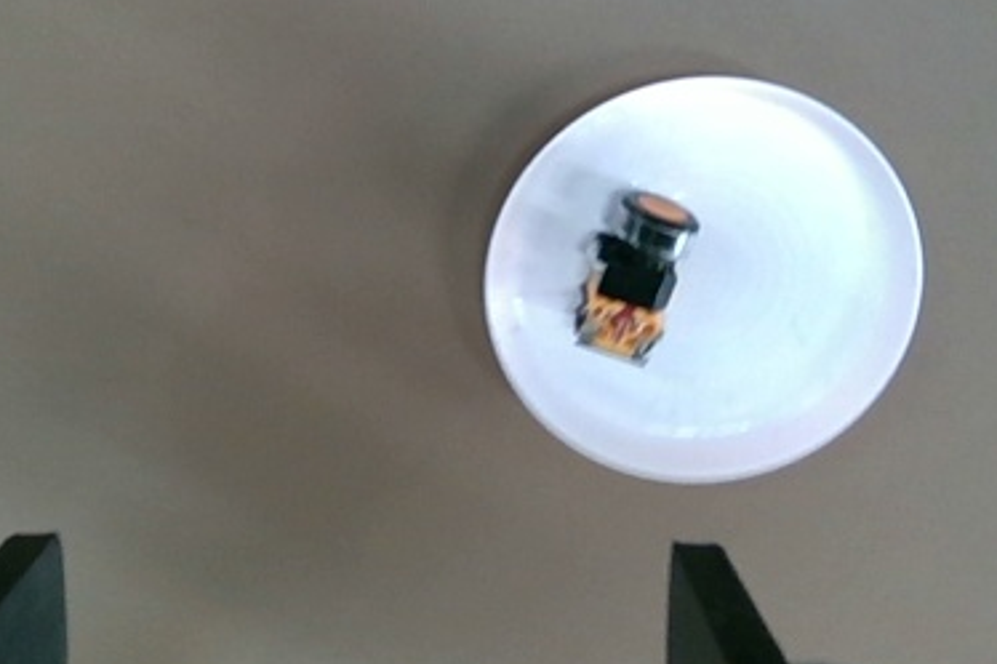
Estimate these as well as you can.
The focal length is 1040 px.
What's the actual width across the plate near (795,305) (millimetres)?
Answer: I'd estimate 186 millimetres.
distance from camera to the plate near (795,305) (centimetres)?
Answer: The depth is 45.5 centimetres.
